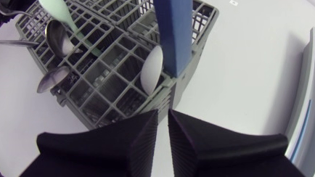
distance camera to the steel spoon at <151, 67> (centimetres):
9
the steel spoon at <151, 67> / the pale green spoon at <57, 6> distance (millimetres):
97
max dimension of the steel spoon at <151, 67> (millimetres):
28
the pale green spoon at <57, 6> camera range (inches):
4
